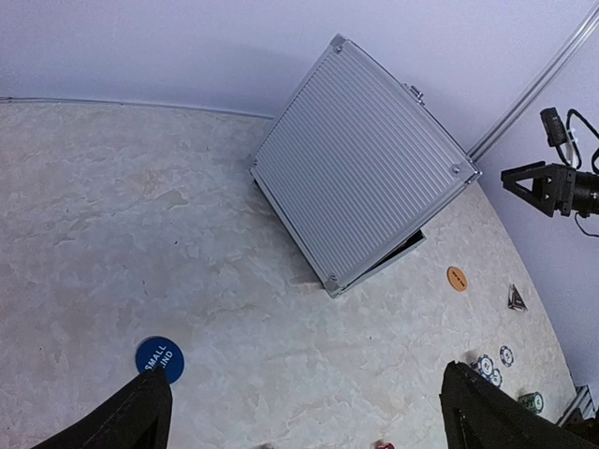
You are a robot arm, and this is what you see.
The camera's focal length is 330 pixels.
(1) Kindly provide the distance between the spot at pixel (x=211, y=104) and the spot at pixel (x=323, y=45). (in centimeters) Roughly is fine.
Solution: ~22 cm
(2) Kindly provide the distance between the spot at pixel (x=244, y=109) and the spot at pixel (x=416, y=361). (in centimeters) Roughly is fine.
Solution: ~51 cm
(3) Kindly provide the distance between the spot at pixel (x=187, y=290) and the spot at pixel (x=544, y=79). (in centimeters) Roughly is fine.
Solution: ~95 cm
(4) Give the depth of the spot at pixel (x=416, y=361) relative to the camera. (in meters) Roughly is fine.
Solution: Depth: 0.41 m.
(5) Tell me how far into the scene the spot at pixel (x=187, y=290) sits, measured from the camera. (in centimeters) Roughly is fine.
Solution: About 34 cm.
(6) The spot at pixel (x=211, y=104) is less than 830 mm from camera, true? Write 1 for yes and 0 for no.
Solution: 1
